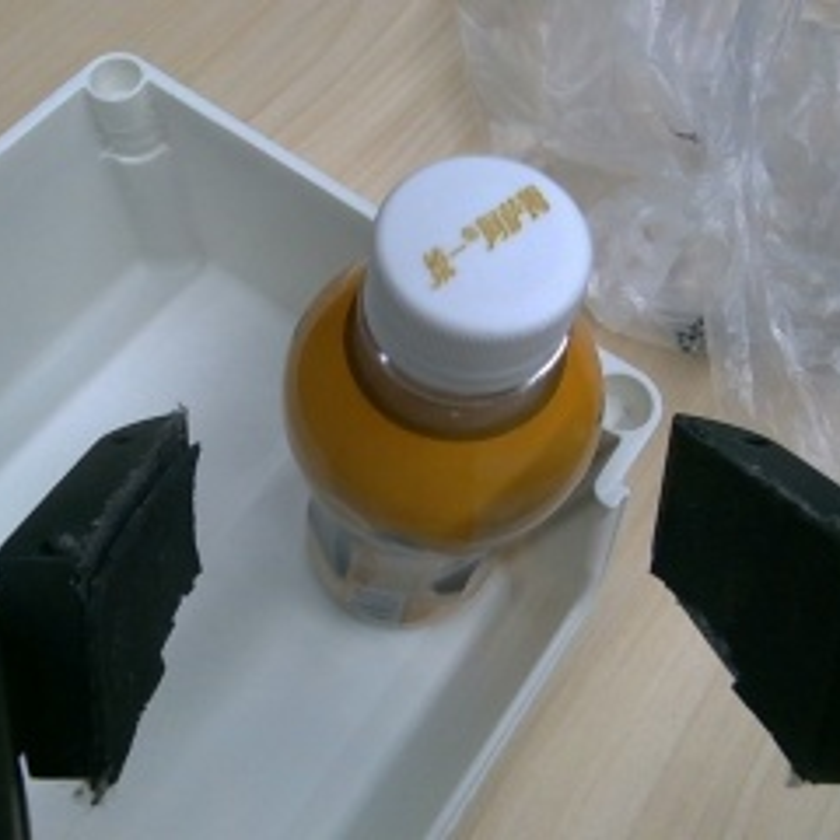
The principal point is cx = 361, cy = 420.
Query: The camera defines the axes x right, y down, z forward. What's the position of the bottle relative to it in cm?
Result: (1.2, -0.6, 10.4)
